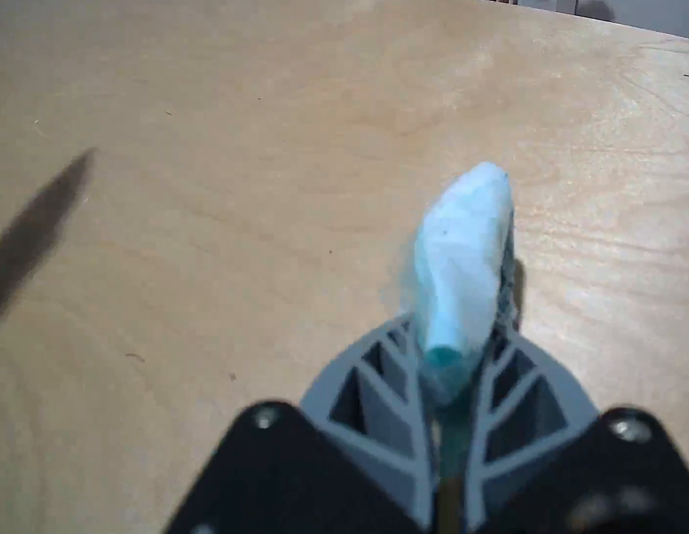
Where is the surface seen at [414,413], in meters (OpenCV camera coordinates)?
(0.011, 0.025, 0.082)

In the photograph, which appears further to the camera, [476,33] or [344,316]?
[476,33]

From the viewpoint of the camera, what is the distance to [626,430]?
0.068m

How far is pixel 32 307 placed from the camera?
18.2cm

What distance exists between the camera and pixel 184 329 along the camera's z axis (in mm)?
164

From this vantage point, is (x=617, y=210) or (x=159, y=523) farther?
(x=617, y=210)

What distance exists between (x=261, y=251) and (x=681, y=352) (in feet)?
0.475

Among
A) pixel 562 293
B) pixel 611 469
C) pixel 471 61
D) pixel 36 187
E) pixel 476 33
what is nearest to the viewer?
pixel 611 469

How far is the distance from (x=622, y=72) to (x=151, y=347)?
0.906 ft

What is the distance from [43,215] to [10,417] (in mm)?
105

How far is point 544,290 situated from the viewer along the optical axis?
149 mm

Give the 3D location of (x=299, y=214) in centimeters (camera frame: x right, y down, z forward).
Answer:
(-1.9, -2.0, 19.5)

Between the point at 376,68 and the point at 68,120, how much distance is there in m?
0.188

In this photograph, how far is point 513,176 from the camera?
0.631 ft

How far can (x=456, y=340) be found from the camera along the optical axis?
0.303 ft

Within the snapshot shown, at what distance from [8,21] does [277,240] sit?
0.556m

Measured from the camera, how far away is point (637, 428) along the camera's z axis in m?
0.068

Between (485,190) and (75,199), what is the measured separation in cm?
19.1

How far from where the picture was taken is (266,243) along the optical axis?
18.6cm

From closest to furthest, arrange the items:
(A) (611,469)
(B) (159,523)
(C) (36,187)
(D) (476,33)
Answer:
(A) (611,469) → (B) (159,523) → (C) (36,187) → (D) (476,33)

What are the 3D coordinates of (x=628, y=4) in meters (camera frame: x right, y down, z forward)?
(0.807, -0.757, 1.148)

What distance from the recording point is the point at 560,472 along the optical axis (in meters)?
0.065

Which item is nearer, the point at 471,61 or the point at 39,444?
the point at 39,444
